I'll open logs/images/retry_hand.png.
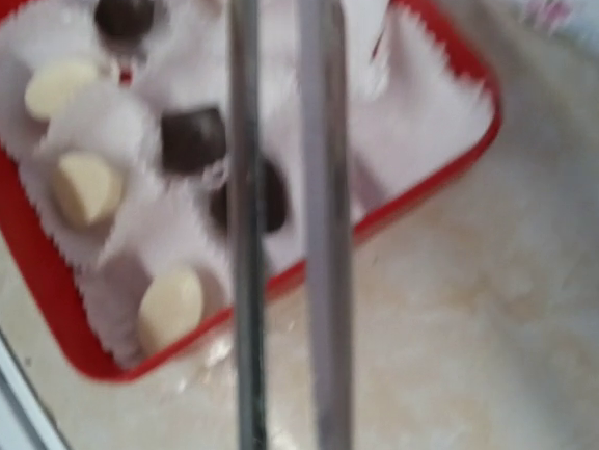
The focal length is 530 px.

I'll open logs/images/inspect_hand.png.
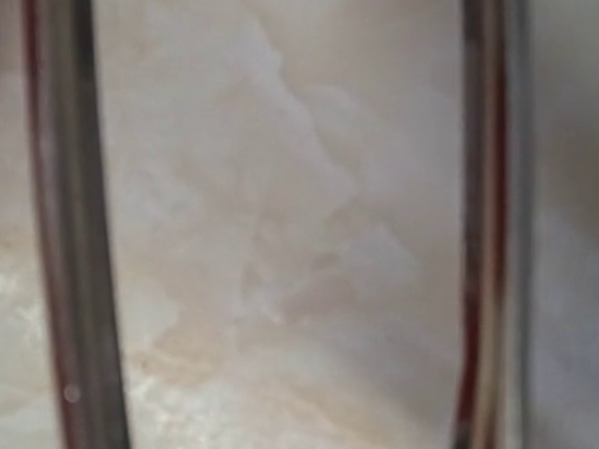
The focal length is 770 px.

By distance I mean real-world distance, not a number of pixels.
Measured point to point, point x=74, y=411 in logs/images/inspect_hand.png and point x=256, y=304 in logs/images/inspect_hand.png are 4.5 centimeters apart.
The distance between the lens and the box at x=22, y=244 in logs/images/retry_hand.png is 19.9 centimeters.
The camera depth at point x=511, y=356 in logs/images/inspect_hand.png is 13.9 centimeters.
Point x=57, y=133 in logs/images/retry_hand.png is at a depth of 22.8 centimeters.
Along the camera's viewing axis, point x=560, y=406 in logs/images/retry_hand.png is 20.4 centimeters out.
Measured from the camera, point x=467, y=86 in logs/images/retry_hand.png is 18.1 centimeters away.
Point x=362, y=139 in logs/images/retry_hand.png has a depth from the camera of 21.6 centimeters.
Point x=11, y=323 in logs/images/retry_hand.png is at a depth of 25.3 centimeters.
